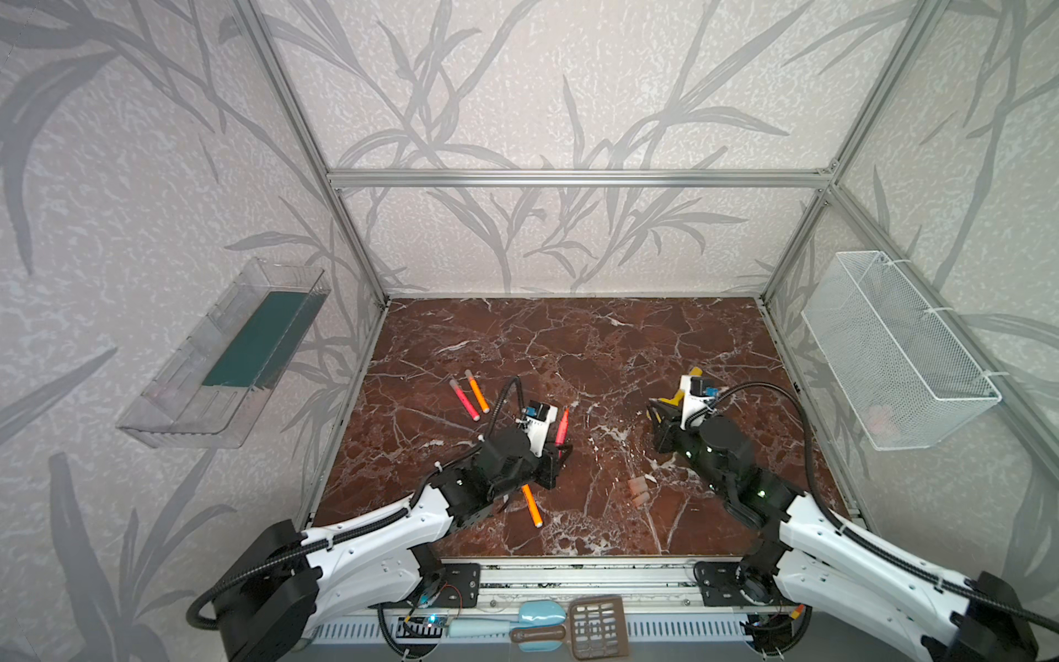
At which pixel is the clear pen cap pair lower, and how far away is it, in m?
(637, 485), 0.871 m
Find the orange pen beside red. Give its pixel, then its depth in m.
(469, 374), 1.053 m
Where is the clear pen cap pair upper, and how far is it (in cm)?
(635, 486), 87.0 cm
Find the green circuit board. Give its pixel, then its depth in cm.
(432, 624), 71.4 cm
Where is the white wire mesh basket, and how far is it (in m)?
(911, 386), 0.635 m
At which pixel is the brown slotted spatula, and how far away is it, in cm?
(595, 628), 71.5 cm
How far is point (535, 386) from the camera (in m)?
1.043
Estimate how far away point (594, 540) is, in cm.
80.7
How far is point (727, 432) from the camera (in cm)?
58.7
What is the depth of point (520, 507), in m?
0.847
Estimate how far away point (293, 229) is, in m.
0.880
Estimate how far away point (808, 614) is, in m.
0.716
